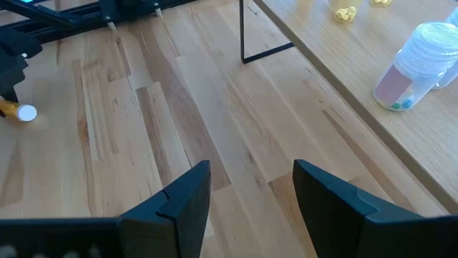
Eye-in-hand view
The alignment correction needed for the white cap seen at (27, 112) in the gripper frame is 0.347 meters left and 0.049 meters down.
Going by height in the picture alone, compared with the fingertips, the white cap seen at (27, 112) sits higher.
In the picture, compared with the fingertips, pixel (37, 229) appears lower.
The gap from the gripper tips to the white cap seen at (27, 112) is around 0.438 meters.
